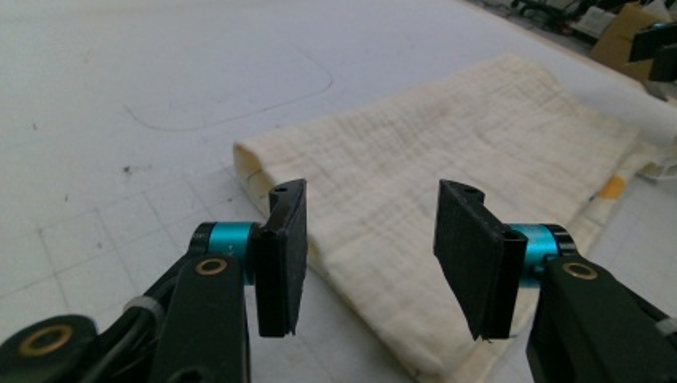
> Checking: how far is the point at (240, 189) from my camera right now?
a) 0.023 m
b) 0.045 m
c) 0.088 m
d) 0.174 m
d
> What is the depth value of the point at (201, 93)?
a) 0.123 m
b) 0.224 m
b
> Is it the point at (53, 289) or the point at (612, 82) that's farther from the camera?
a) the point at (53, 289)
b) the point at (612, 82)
b
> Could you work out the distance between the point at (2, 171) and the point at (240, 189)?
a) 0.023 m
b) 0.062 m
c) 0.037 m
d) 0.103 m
d
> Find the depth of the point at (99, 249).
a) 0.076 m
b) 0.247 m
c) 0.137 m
c
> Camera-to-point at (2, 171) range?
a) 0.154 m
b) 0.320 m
a
